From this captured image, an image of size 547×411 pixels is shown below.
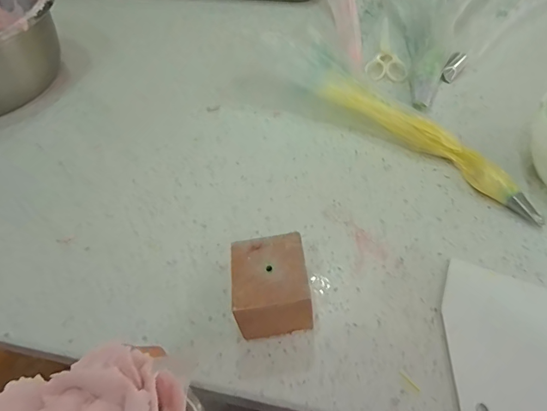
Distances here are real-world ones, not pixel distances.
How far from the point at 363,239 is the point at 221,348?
0.139 m

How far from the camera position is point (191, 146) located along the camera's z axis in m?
0.411

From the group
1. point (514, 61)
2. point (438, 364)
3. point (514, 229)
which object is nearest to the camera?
point (438, 364)

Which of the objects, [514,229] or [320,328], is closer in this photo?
[320,328]

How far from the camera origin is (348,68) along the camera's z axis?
403mm

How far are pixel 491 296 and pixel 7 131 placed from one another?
54.8 cm

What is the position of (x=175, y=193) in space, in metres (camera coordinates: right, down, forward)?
(-0.094, -0.012, 0.370)

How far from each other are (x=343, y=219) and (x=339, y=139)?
0.353 feet

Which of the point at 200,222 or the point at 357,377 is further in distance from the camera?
the point at 200,222

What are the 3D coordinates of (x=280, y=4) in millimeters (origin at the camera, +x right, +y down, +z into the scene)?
(13, -350, 619)

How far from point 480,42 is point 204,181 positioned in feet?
1.312

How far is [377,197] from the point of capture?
0.340 m

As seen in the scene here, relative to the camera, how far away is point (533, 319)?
254 mm

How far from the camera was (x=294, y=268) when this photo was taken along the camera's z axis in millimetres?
248

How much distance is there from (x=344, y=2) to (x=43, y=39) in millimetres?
416

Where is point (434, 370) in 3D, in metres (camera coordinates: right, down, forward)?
(0.106, 0.107, 0.245)

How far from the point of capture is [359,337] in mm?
264

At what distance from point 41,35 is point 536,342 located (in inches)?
23.06

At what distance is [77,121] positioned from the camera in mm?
458

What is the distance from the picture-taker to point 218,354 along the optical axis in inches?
10.71

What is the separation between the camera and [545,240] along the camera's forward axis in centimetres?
29.3

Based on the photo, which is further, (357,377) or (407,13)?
(407,13)

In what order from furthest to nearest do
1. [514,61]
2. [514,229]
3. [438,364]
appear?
[514,61], [514,229], [438,364]
